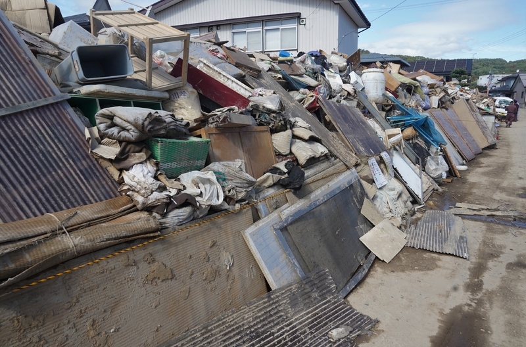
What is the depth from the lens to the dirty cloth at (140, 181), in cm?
269.5
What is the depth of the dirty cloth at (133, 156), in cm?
278.1
